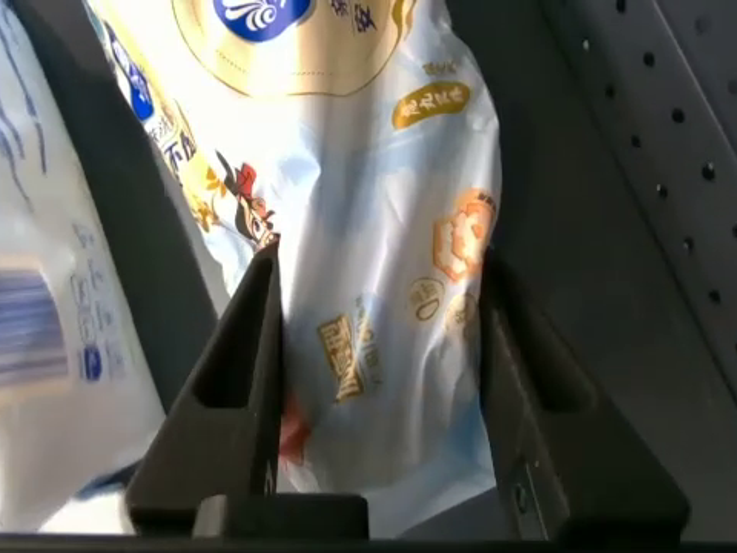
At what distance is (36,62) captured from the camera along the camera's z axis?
16.5 cm

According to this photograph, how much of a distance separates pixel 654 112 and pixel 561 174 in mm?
42

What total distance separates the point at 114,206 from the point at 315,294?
5.39 inches

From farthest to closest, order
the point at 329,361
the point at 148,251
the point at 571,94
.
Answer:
the point at 571,94 > the point at 148,251 > the point at 329,361

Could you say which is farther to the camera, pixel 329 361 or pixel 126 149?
pixel 126 149

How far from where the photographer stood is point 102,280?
0.153 metres

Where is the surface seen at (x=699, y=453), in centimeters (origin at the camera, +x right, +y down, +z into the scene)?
(14.4, 7.8, 23.4)

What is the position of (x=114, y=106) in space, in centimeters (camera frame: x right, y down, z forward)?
(-10.3, -6.9, 20.0)

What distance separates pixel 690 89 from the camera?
0.655ft

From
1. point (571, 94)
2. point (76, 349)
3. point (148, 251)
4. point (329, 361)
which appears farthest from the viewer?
point (571, 94)

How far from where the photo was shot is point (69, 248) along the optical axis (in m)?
0.136

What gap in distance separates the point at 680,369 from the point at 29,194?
10.25 inches

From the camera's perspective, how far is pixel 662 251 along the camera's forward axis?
0.240 metres

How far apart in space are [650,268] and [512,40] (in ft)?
0.399

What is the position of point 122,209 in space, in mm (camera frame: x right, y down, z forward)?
(-99, -27, 198)

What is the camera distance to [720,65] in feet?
0.614

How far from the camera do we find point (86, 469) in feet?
0.401

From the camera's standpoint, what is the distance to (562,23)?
237 millimetres

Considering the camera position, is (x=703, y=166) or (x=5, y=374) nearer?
(x=5, y=374)

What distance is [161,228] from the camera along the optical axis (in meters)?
0.199

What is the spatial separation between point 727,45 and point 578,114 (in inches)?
2.50

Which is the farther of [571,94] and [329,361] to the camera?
[571,94]

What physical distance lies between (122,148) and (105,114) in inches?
0.62
